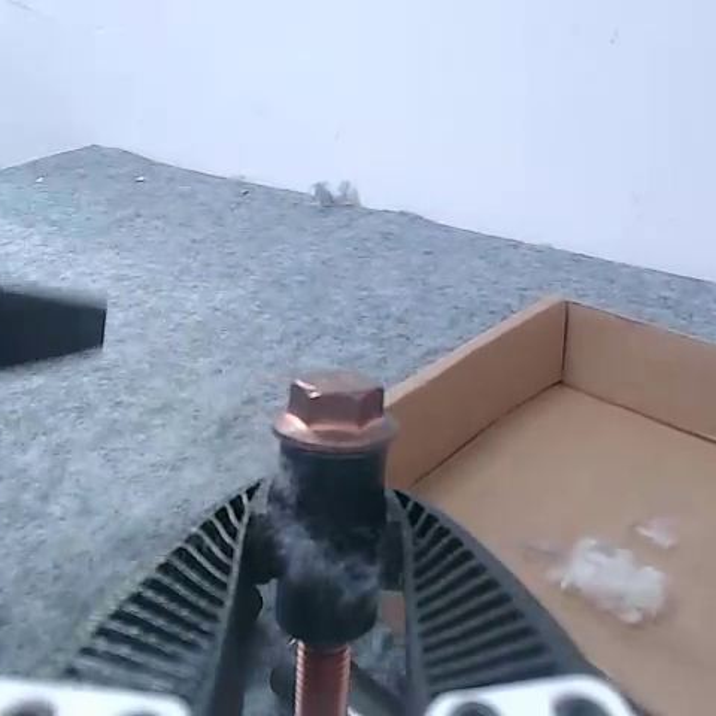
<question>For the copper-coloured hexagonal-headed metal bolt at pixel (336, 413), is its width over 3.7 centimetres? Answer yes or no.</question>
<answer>No</answer>
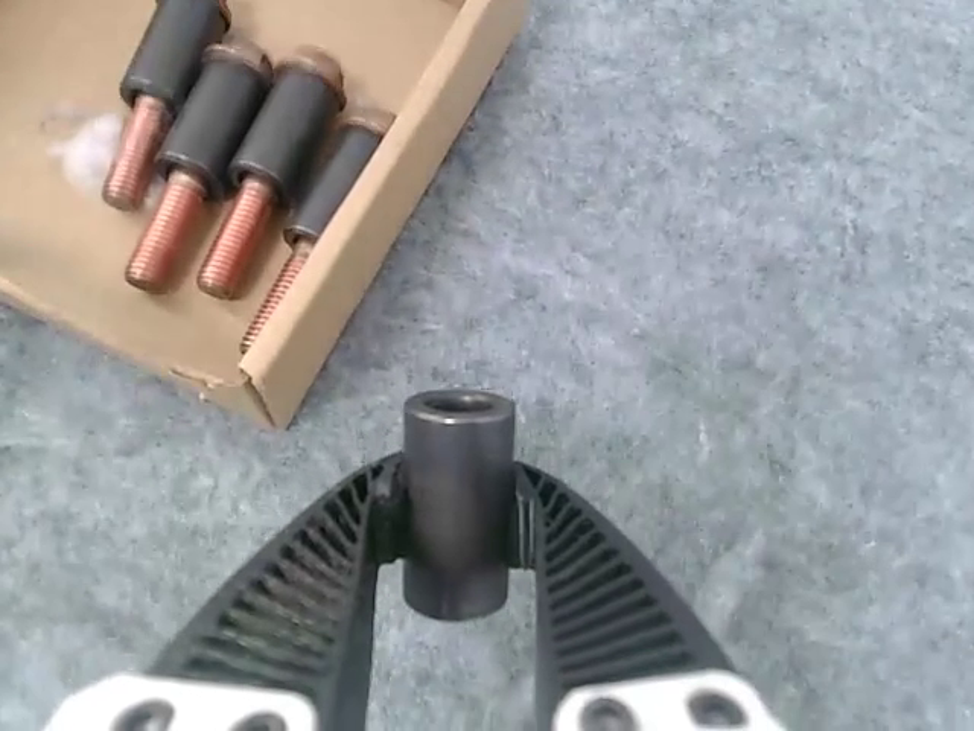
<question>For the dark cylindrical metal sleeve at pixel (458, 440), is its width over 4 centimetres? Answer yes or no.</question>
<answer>No</answer>
